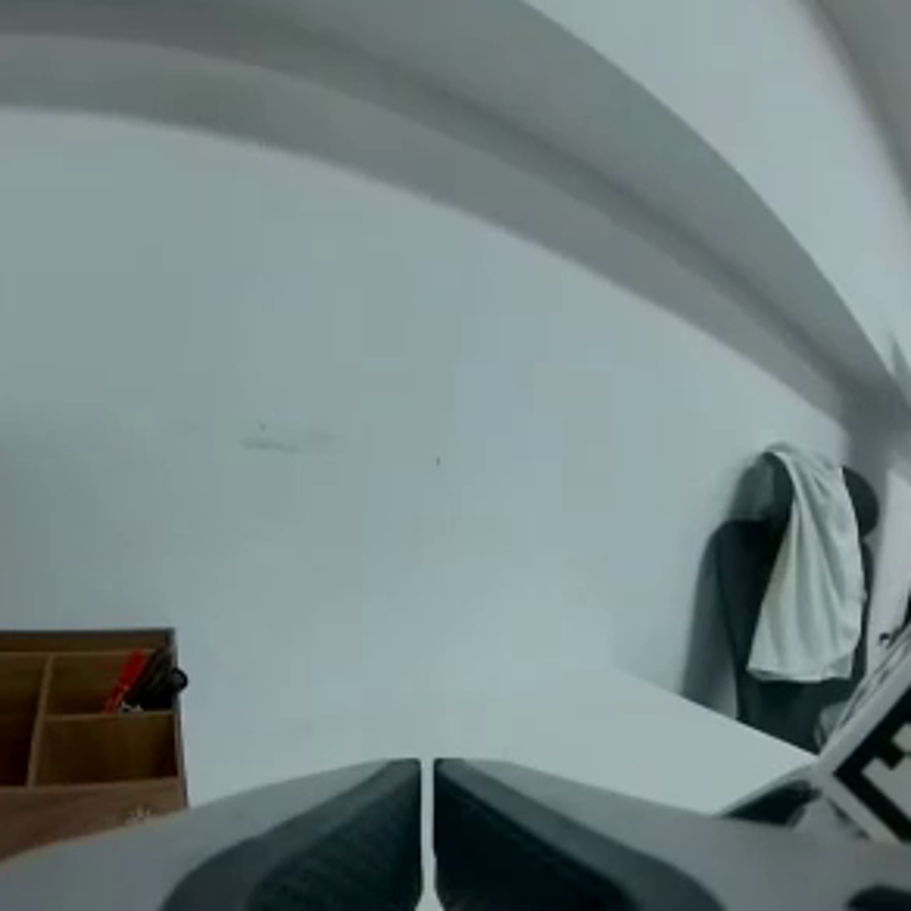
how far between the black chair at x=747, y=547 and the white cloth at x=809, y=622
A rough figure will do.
Roughly 7 inches in a straight line.
